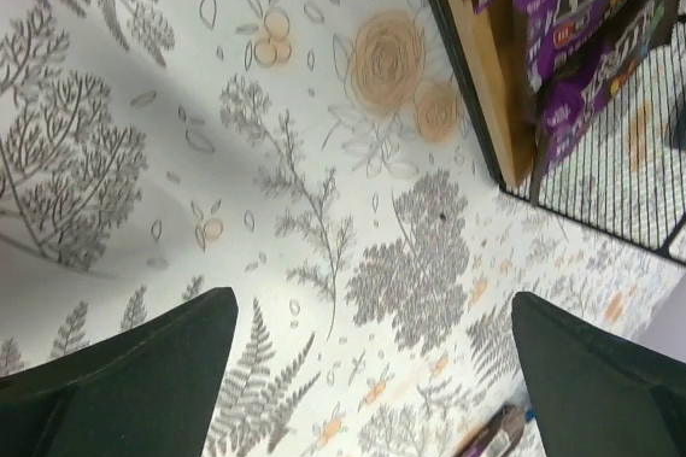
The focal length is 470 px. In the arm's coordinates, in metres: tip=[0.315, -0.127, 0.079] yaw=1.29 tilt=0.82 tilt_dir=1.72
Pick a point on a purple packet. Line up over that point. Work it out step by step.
Purple packet: pixel (580, 91)
Where the gripper would land: (271, 232)
Error right in the picture ~ 0.144 m
Error up in the picture ~ 0.037 m
Picture right, in the arm's axes = (cos(yaw), sin(yaw)) = (cos(1.29), sin(1.29)) = (0.277, 0.961)
Picture up, in the arm's axes = (-sin(yaw), cos(yaw)) = (-0.961, 0.277)
Move = error right * picture right + error up * picture up = 0.144 * (0.277, 0.961) + 0.037 * (-0.961, 0.277) = (0.004, 0.149) m
Goal = tip + move = (0.315, -0.127) + (0.004, 0.149) = (0.319, 0.022) m
Distance to move = sqrt(0.004**2 + 0.149**2) = 0.149 m
Lined up already (within 0.02 m)? 0.149 >= 0.02, so no
